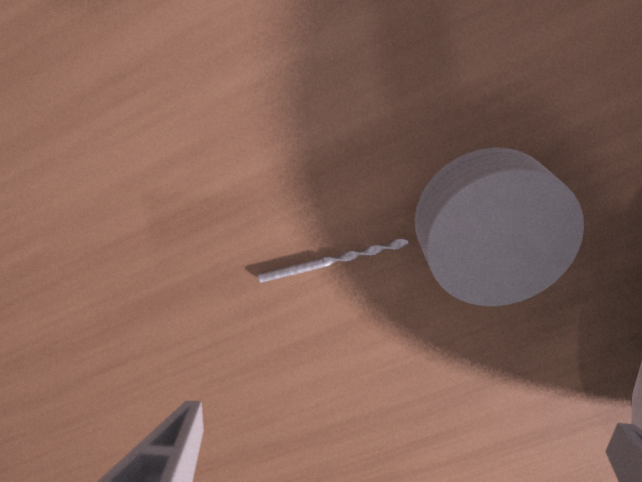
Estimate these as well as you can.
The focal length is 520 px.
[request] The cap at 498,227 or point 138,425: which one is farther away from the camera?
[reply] That would be point 138,425.
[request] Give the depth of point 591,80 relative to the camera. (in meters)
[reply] About 0.145 m from the camera.
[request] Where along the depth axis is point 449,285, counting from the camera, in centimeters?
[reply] It's about 15.4 cm away.
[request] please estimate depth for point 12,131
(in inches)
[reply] Roughly 5.7 in from the viewpoint.
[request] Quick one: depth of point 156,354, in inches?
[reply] That's 7.3 in.
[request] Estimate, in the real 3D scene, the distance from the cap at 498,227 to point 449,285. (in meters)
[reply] Approximately 0.022 m.
